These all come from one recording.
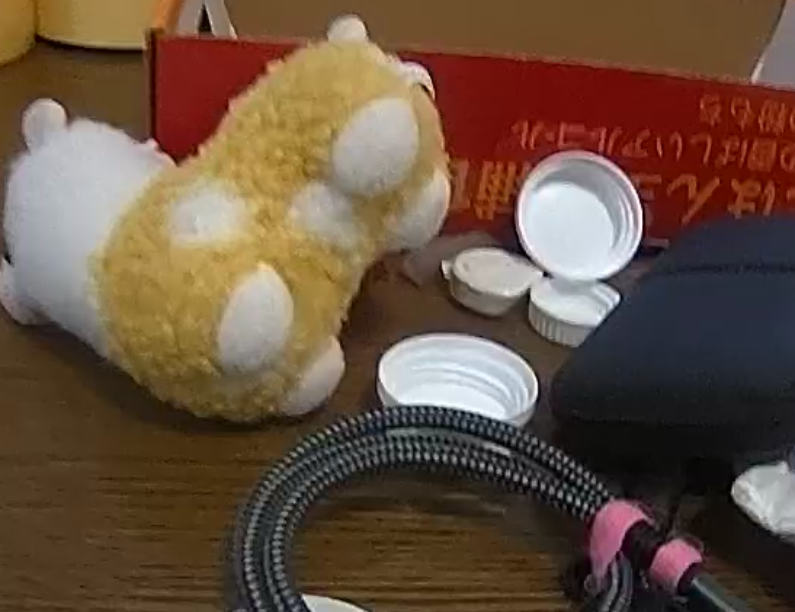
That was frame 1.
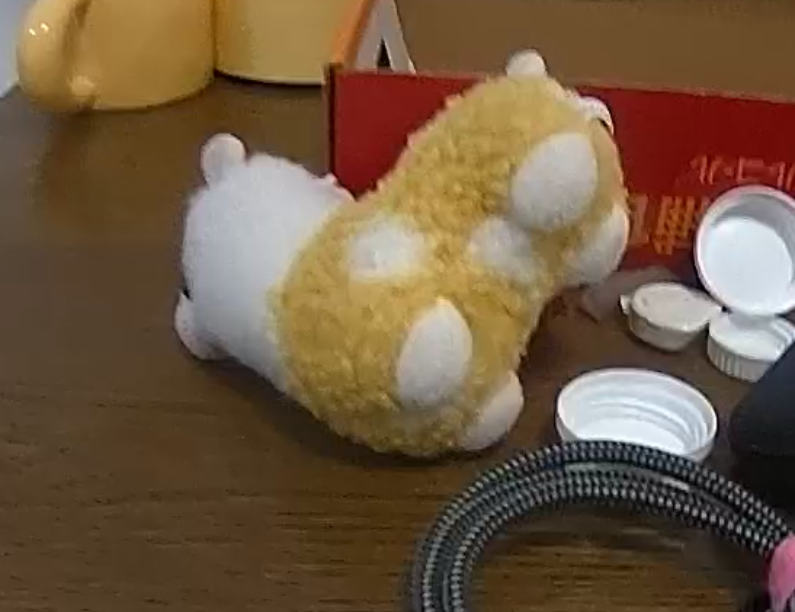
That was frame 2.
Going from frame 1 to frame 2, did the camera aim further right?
no
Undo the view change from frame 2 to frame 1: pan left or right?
left
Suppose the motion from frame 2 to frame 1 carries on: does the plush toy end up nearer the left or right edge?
left
